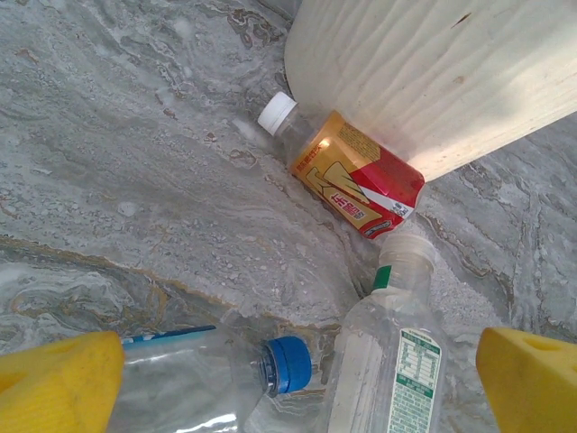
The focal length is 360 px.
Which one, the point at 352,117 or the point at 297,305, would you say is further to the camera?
the point at 352,117

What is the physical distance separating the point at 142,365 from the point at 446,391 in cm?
23.0

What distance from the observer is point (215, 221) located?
0.824 feet

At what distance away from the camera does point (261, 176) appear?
0.28 m

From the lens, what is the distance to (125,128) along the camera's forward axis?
0.25 meters

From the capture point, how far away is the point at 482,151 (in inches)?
11.10

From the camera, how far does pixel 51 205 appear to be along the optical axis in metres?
0.21

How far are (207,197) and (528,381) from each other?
0.22m

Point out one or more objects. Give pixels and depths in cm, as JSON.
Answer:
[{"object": "red-labelled bottle", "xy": [361, 180], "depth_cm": 25.1}, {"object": "bin", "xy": [433, 72], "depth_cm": 21.7}]

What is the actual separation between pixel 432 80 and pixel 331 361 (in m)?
0.20

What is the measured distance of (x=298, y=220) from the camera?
0.28 m

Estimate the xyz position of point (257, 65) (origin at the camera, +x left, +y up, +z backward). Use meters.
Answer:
(0.032, 0.137, -0.319)

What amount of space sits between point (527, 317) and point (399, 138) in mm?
235

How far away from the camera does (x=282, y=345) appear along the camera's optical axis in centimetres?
20.2

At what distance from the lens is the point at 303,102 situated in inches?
12.10

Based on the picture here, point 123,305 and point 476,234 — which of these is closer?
point 123,305

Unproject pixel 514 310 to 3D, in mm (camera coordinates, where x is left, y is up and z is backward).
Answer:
(-218, -92, -345)

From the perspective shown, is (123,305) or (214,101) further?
(214,101)
